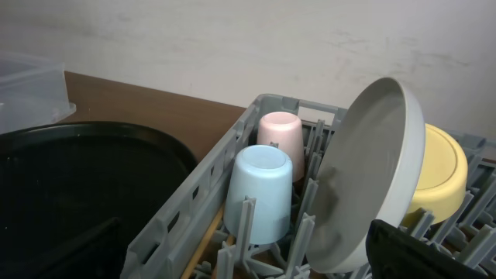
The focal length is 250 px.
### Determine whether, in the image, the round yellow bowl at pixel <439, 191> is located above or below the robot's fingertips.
above

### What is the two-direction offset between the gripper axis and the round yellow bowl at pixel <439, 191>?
17.6 centimetres right and 6.7 centimetres down

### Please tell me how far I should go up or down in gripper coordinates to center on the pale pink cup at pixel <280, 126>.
4.9 centimetres down

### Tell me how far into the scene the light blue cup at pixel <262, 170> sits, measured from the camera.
23.0 centimetres

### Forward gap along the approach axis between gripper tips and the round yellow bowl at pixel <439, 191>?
11.6 centimetres

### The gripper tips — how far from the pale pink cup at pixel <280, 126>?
23.8 centimetres

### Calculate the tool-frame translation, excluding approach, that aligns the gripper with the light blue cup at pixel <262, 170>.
1.4 centimetres right and 5.0 centimetres down

